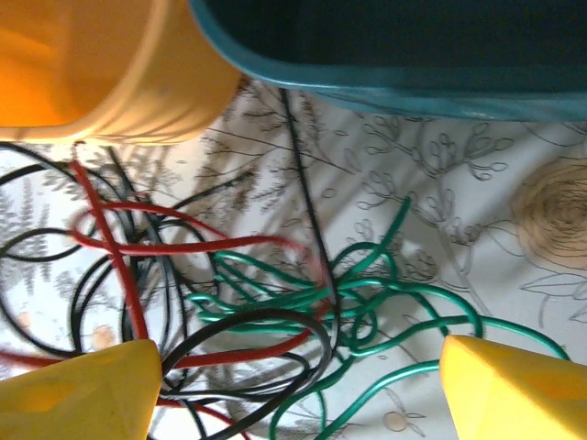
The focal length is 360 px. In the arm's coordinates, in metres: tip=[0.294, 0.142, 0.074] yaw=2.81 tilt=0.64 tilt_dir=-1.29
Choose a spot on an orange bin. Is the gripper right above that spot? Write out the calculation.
Orange bin: at (111, 71)
Where the gripper would land: (355, 314)
Error right in the image ~ -0.138 m
Error up in the image ~ 0.131 m
Image right, in the arm's axes = (cos(yaw), sin(yaw)) = (cos(2.81), sin(2.81)) = (-0.946, 0.326)
Image up, in the arm's axes = (-sin(yaw), cos(yaw)) = (-0.326, -0.946)
Move = error right * image right + error up * image up = -0.138 * (-0.946, 0.326) + 0.131 * (-0.326, -0.946) = (0.088, -0.169) m
Target = tip + move = (0.294, 0.142) + (0.088, -0.169) = (0.382, -0.027) m
Distance to move = sqrt(0.088**2 + (-0.169)**2) = 0.191 m
Lined up (within 0.02 m)? 0.191 >= 0.02, so no
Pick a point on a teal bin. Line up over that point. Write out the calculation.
Teal bin: at (506, 60)
Where the gripper would land: (355, 314)
Error right in the image ~ 0.059 m
Error up in the image ~ 0.094 m
Image right, in the arm's axes = (cos(yaw), sin(yaw)) = (cos(2.81), sin(2.81)) = (-0.946, 0.326)
Image up, in the arm's axes = (-sin(yaw), cos(yaw)) = (-0.326, -0.946)
Move = error right * image right + error up * image up = 0.059 * (-0.946, 0.326) + 0.094 * (-0.326, -0.946) = (-0.086, -0.070) m
Target = tip + move = (0.294, 0.142) + (-0.086, -0.070) = (0.208, 0.072) m
Distance to move = sqrt((-0.086)**2 + (-0.070)**2) = 0.111 m
Already lined up (within 0.02 m)? 0.111 >= 0.02, so no
